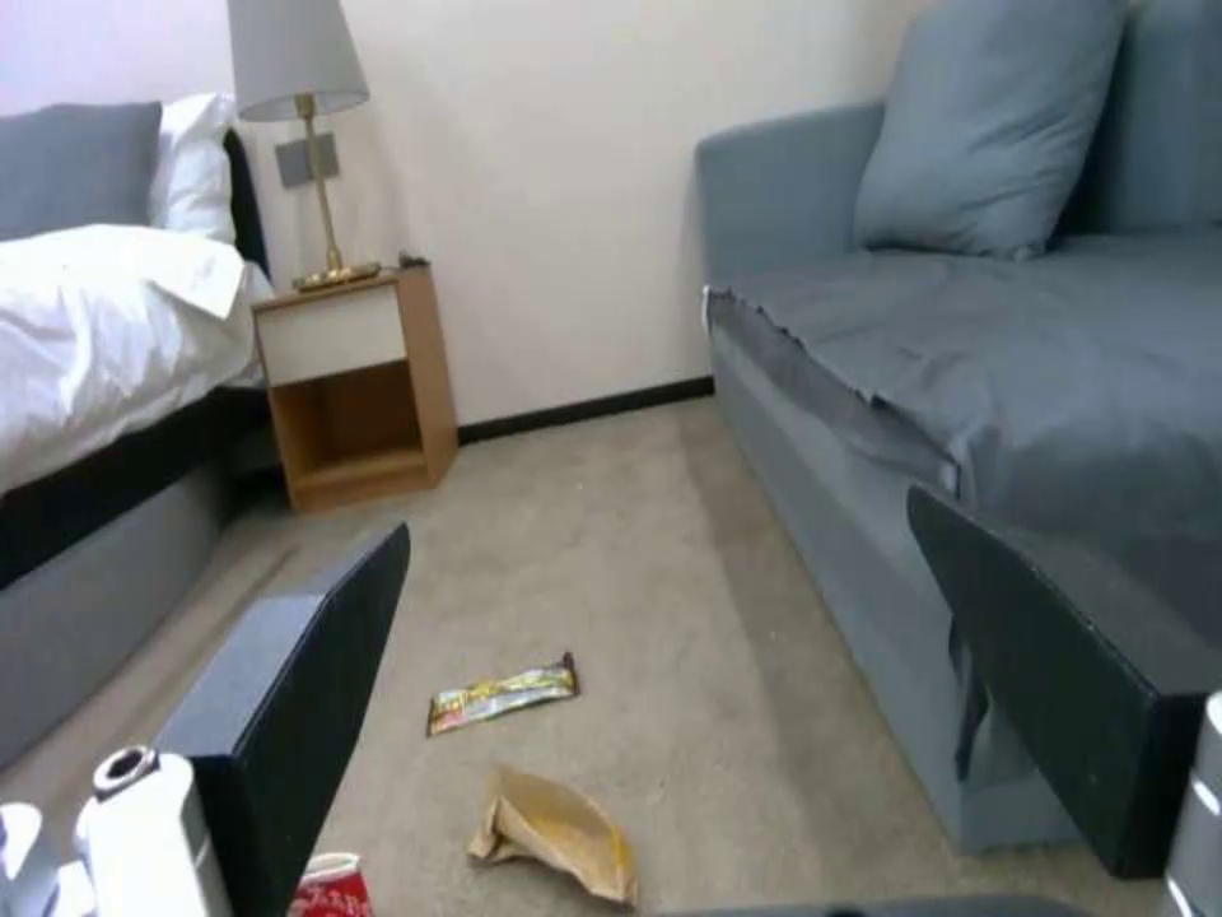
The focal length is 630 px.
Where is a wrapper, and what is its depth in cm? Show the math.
Pixel: (503, 696)
Endpoints: (428, 719), (576, 672)
Apparent span = √((576 − 428)² + (719 − 672)²) = 155 px
Physical span ≈ 20.8 cm
Distance from the camera = focal length × physical span ÷ apparent span = 630 × 20.8 ÷ 155 = 84.5 cm
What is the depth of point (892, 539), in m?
0.553
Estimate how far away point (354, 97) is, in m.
1.614
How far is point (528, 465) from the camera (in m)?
1.734
